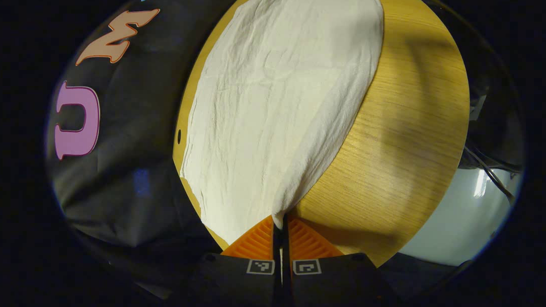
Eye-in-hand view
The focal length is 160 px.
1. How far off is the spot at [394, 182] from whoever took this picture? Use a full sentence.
The distance between the lens and the spot at [394, 182] is 76mm.
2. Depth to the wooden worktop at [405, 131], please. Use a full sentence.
As far as I can tell, the wooden worktop at [405, 131] is 70mm from the camera.
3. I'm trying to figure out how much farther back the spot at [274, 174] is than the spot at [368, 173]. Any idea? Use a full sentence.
Measured from the camera, the spot at [274, 174] sits behind the spot at [368, 173] by 52mm.
